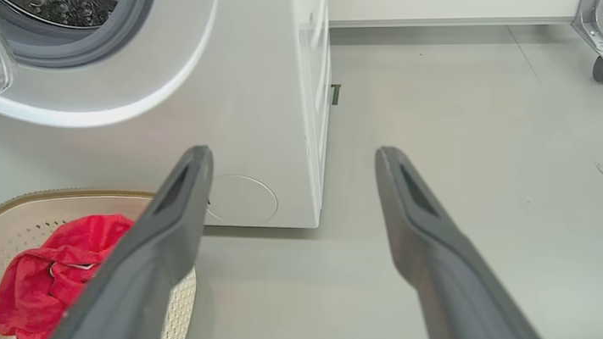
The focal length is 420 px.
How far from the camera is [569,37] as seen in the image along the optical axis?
3.368 feet

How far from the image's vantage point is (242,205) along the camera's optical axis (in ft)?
1.87

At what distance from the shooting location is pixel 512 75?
36.13 inches

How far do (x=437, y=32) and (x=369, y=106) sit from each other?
0.39 m

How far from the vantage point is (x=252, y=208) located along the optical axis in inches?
22.61

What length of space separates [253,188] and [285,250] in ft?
0.39

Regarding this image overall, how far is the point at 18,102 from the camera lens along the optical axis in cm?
49.5

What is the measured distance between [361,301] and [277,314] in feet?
0.35

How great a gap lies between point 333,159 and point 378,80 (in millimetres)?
290

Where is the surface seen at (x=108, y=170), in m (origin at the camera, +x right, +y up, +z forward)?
(-0.258, 0.000, 0.539)

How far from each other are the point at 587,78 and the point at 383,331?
2.399ft

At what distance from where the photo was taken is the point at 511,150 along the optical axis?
73.8cm

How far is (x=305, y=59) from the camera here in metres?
0.45

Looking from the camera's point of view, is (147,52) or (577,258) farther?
(577,258)

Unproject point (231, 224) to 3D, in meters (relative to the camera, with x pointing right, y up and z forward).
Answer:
(-0.103, -0.077, 0.600)

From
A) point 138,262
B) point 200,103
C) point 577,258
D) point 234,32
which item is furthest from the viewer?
point 577,258

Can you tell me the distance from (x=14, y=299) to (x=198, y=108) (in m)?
0.27

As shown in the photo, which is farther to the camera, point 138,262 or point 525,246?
point 525,246

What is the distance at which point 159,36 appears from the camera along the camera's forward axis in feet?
1.39

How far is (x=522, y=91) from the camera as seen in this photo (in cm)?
86.5

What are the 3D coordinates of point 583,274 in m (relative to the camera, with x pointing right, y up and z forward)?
(0.359, -0.133, 0.552)

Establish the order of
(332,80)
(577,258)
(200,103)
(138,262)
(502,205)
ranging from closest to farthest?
(138,262)
(200,103)
(577,258)
(502,205)
(332,80)

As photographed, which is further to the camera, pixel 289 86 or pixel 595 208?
pixel 595 208
